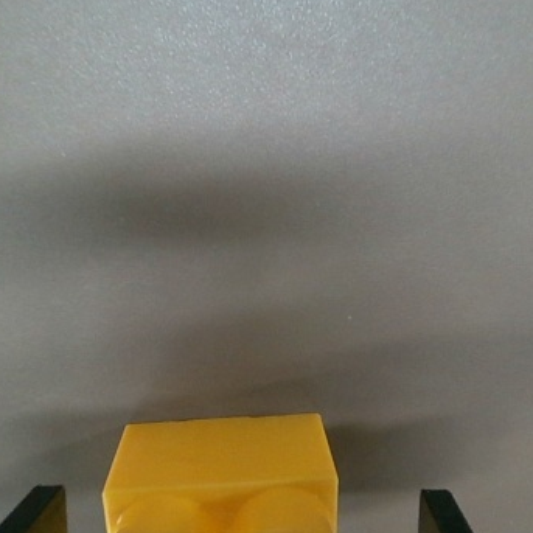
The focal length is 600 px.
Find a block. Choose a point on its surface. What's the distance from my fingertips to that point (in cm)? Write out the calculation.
Where the fingertips would meet: at (245, 503), depth ≈ 16.4 cm
Block: at (210, 501), depth ≈ 17.0 cm
Ahead = object depth - fingertip depth = 17.0 - 16.4 = 0.6 cm
Right of the fingertips ≈ -1.0 cm
Down from the fingertips ≈ 0.2 cm
Straight-line distance = √(ahead² + right² + down²) = √(0.6² + (-1.0)² + 0.2²) = 1.2 cm
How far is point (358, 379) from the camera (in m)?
0.198
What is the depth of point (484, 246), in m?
0.189
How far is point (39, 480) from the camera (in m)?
0.197
